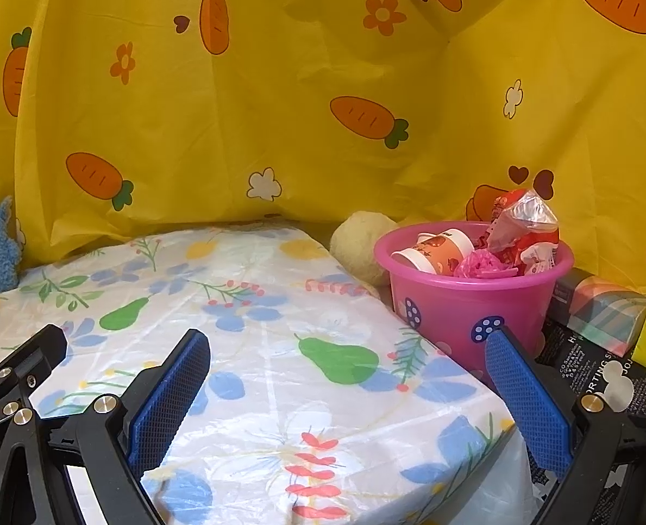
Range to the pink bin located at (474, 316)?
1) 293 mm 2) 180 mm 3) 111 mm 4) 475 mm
1

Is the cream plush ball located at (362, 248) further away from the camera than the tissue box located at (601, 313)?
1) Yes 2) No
1

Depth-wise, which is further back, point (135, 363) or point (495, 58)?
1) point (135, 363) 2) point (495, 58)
2

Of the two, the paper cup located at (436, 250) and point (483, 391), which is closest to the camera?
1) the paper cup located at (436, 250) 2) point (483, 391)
2

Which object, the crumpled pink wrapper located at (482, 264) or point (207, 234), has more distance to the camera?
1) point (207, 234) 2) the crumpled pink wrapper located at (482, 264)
1

